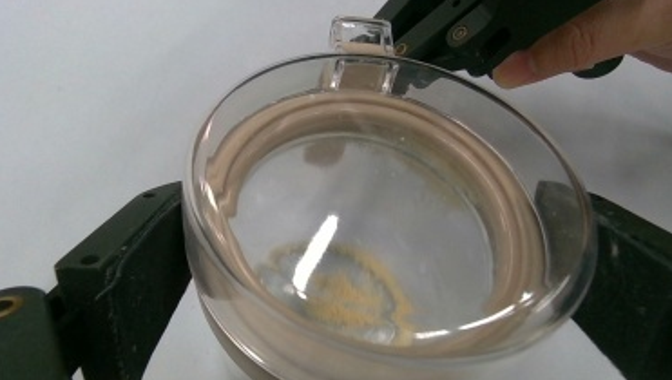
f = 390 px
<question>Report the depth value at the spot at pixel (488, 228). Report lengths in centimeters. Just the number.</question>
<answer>9.8</answer>
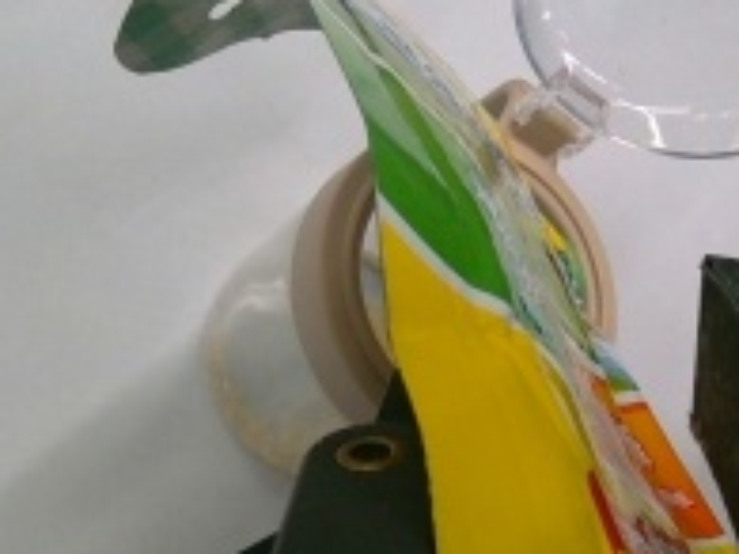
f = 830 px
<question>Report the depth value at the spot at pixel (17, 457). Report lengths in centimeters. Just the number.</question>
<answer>22.7</answer>
